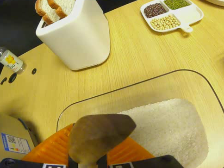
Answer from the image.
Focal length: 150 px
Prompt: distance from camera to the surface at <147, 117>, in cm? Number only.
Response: 23.5

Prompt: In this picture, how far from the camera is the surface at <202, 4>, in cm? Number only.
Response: 35.0

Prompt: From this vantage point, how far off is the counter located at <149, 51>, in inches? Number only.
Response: 13.9

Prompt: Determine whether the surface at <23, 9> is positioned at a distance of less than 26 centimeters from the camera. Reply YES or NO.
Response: NO

